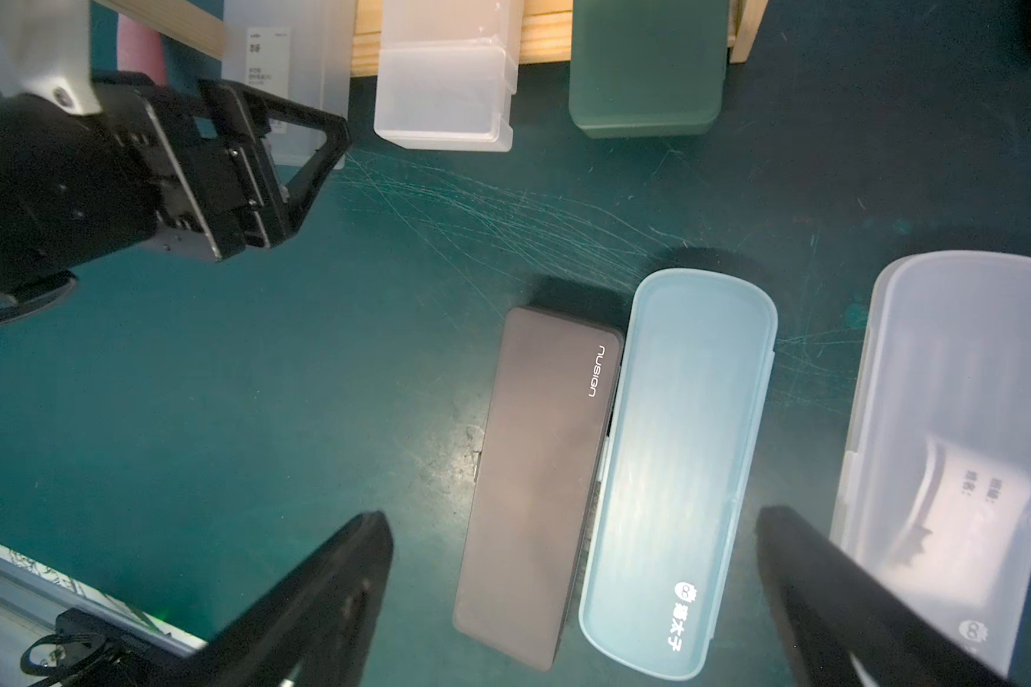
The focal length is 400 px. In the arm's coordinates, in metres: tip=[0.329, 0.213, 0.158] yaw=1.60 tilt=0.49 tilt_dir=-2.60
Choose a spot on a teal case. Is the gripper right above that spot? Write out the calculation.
Teal case: pixel (697, 359)
Where the gripper would land: (626, 405)
Error right in the picture ≈ 0.037 m
Error up in the picture ≈ 0.026 m
Picture right, in the arm's axes = (cos(yaw), sin(yaw)) = (cos(1.60), sin(1.60)) = (-0.029, 1.000)
Picture up, in the arm's axes = (-sin(yaw), cos(yaw)) = (-1.000, -0.029)
Move = error right * picture right + error up * picture up = 0.037 * (-0.029, 1.000) + 0.026 * (-1.000, -0.029) = (-0.027, 0.036) m
Target = tip + move = (0.329, 0.213) + (-0.027, 0.036) = (0.302, 0.249) m
Distance to move = sqrt((-0.027)^2 + 0.036^2) = 0.045 m
Lined up (within 0.02 m)? 0.045 >= 0.02, so no
